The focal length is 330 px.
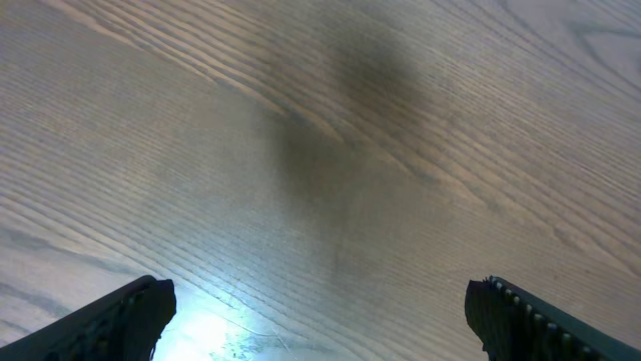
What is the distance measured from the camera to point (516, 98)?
361 mm

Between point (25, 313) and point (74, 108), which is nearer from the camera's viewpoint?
point (25, 313)

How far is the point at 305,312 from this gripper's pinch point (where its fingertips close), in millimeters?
220

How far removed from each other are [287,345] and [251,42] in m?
0.294

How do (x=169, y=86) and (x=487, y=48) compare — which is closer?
(x=169, y=86)

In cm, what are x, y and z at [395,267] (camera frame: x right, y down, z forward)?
(7.0, 8.3, 31.4)

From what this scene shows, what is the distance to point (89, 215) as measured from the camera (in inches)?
11.23

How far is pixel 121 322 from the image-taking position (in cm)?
7.2

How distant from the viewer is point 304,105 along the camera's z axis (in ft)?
1.073

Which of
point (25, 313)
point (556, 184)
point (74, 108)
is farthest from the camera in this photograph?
point (556, 184)

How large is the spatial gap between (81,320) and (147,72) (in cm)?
30.4

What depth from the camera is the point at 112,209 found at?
289 mm

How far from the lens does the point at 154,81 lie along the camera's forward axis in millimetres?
311

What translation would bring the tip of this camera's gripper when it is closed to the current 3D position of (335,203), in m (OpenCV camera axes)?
(0.013, -0.012, 0.221)

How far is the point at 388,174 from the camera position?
327 millimetres

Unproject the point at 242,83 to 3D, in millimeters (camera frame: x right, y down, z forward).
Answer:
(-79, -96, 322)

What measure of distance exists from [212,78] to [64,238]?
0.194 metres

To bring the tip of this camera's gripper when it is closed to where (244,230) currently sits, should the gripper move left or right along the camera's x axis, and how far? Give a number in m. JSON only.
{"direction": "left", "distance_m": 0.071}

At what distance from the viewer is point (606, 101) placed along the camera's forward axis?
37.7 centimetres

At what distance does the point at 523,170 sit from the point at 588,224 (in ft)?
0.303

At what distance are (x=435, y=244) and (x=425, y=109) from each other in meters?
0.140

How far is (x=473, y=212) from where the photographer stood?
0.334 meters

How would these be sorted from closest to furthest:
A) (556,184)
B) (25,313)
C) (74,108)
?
(25,313) → (74,108) → (556,184)

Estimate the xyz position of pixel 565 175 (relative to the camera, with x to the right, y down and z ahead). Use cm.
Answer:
(26.7, -0.6, 35.5)

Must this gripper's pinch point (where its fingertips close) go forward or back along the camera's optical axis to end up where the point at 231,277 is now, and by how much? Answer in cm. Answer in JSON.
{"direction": "forward", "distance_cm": 19.8}

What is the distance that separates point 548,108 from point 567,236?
0.142m

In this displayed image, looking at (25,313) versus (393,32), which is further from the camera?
(393,32)
